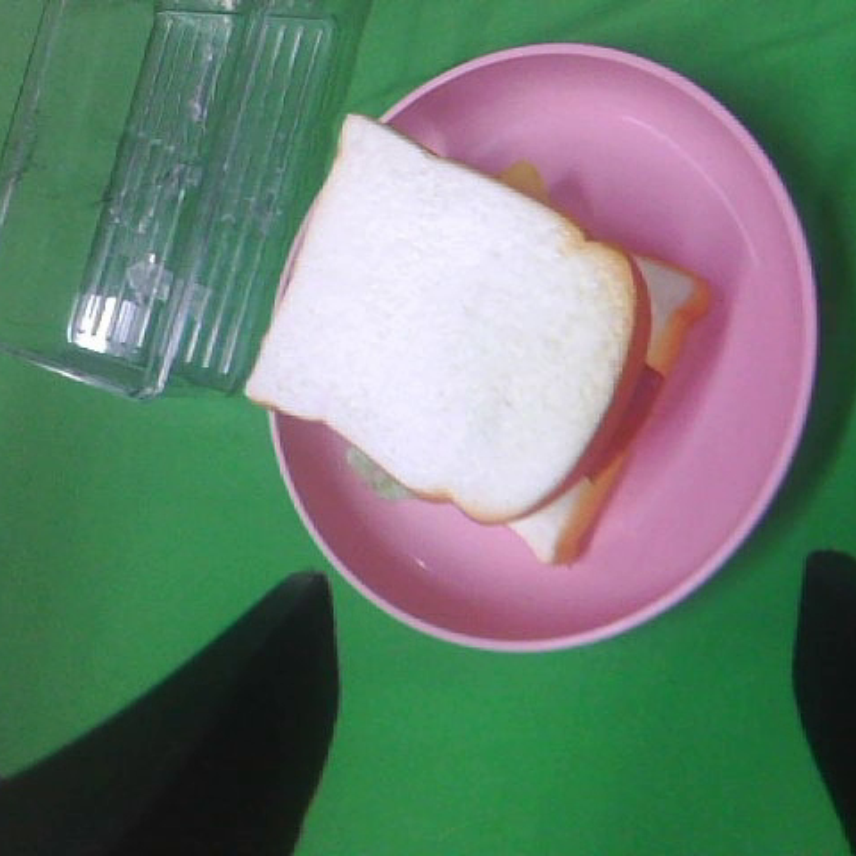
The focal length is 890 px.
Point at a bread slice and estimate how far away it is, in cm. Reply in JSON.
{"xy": [453, 329], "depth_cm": 28.3}
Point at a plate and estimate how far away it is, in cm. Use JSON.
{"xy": [644, 159], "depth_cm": 31.0}
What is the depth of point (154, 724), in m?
0.080
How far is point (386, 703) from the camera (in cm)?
34.3
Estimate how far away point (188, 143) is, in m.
0.419
